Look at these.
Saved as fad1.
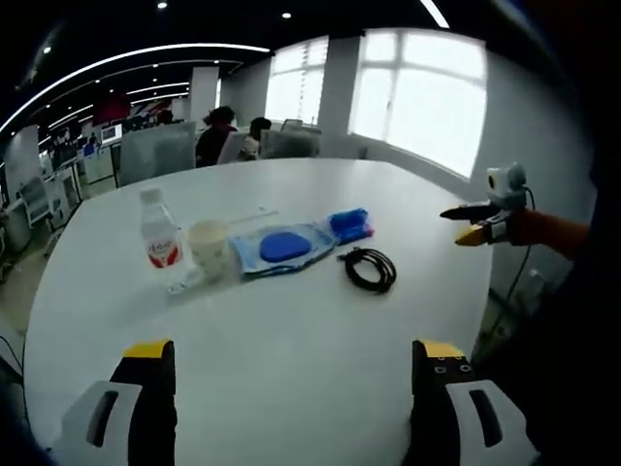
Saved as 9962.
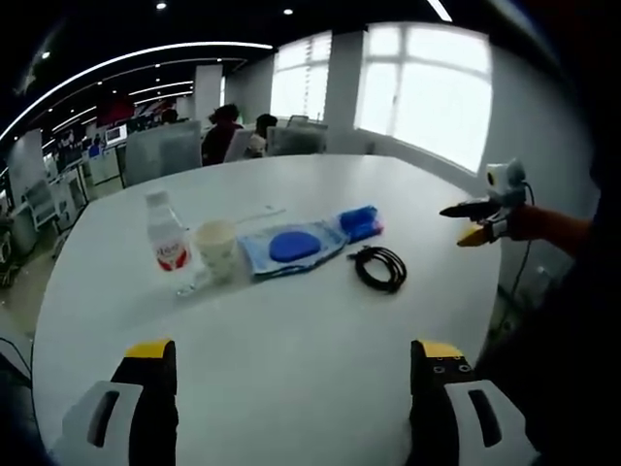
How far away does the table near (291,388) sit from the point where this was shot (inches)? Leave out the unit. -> 8.2
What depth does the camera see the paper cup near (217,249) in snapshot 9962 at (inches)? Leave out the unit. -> 11.8
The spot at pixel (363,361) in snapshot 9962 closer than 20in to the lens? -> Yes.
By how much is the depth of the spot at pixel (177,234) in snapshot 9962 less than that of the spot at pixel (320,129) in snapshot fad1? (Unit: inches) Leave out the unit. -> 113.6
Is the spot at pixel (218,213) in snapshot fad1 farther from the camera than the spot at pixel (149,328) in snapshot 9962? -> Yes.
